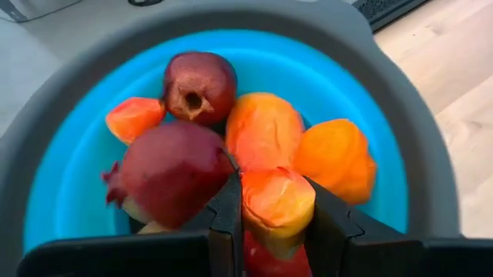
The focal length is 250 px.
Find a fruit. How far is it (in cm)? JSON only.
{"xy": [201, 81], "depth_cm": 13.5}
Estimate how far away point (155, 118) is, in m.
0.14
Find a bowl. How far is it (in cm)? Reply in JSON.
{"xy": [303, 54], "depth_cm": 15.0}
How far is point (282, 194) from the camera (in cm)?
8.2
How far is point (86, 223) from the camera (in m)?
0.14
